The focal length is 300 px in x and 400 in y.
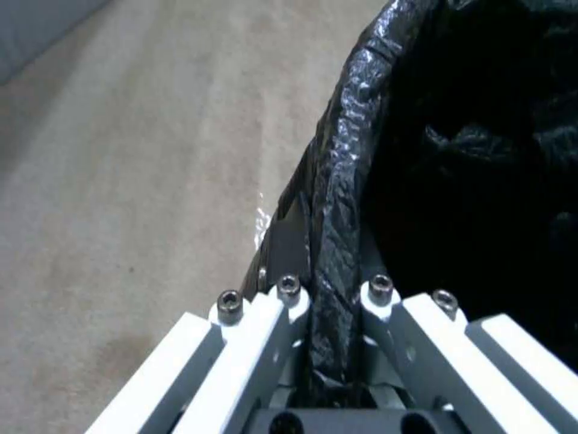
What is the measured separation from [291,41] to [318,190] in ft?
2.984

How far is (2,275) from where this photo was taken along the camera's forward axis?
433mm

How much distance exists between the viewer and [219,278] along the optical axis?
501 mm

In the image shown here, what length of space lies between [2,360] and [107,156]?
0.301m

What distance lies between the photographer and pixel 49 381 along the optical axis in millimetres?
384

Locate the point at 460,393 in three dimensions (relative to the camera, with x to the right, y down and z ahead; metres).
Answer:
(0.037, 0.029, 0.064)

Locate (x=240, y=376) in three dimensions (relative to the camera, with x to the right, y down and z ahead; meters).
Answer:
(-0.011, 0.028, 0.068)

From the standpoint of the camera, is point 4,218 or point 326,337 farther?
point 4,218

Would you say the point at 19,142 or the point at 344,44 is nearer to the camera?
the point at 19,142

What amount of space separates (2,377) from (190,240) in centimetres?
27.4

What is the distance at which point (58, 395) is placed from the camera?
1.241 ft

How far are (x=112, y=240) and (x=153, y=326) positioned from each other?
0.143m

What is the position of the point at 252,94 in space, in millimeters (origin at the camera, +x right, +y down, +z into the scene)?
(-97, -235, 756)

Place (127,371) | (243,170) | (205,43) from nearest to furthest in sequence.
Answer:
(127,371)
(243,170)
(205,43)

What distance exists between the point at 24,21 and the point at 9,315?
0.496 metres

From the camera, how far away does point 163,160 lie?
598 mm

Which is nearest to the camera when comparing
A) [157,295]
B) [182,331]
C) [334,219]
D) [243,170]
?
[182,331]

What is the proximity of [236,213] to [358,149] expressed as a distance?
1.576 feet

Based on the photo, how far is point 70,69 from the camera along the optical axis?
672mm

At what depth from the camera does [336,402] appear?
0.290 ft

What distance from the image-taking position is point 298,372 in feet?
0.316

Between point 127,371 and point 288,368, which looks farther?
point 127,371

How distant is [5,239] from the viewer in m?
0.458
